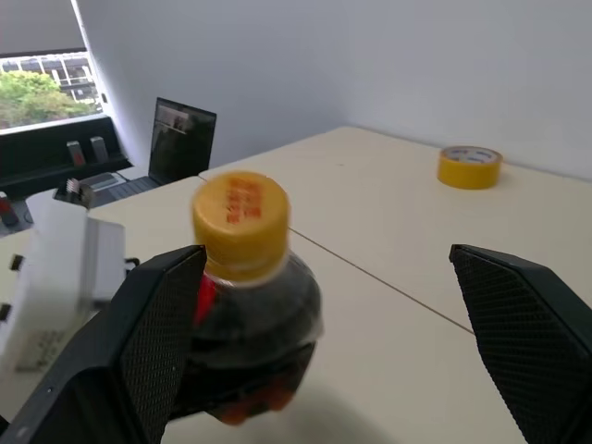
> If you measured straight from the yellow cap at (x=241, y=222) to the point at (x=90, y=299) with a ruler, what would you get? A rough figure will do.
0.05 m
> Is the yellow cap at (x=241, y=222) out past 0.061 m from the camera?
yes
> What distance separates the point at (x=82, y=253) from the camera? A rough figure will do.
0.10 m
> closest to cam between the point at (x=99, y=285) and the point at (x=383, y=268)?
the point at (x=99, y=285)
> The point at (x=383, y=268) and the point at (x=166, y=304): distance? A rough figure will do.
0.34 m
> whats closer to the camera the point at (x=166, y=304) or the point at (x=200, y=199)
the point at (x=166, y=304)
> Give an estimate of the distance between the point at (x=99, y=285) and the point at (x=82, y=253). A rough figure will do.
0.01 m
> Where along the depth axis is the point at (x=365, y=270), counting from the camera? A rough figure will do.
0.39 m
